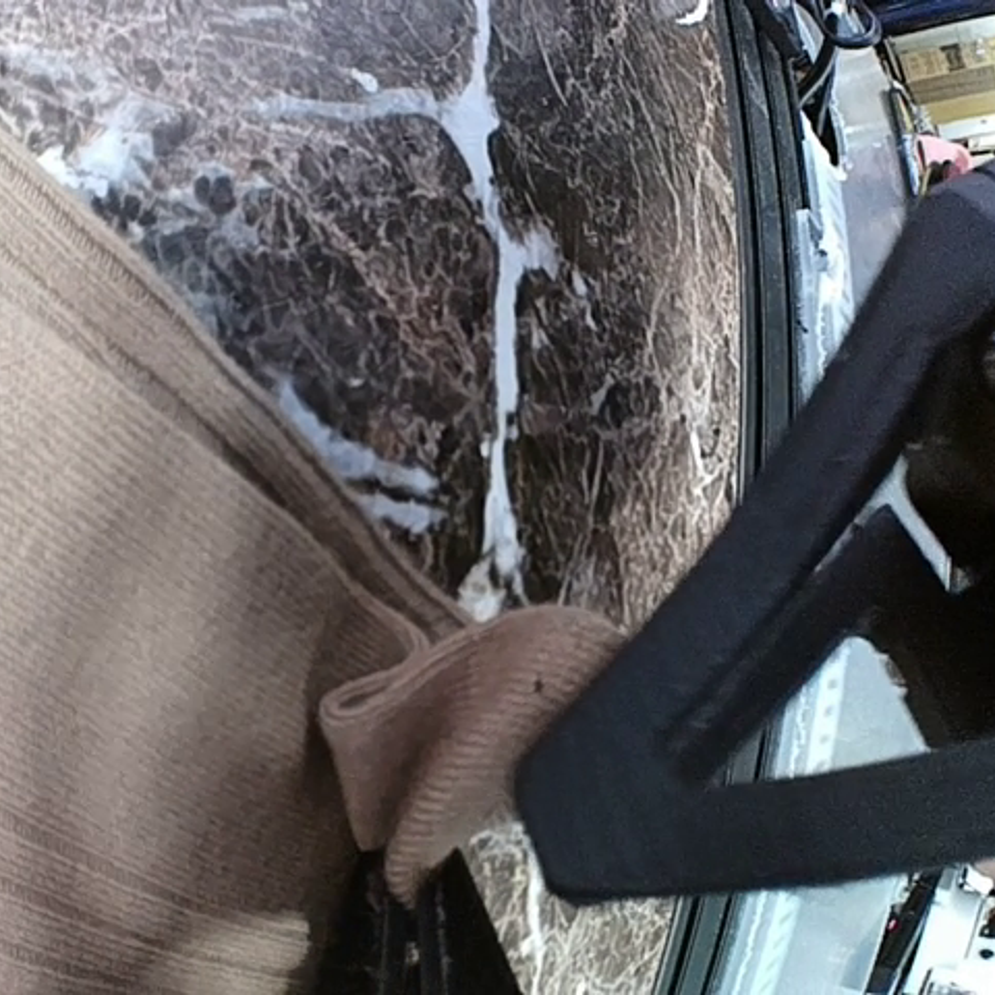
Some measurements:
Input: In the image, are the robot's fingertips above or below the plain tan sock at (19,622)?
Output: below
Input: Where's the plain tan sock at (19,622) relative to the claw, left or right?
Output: left
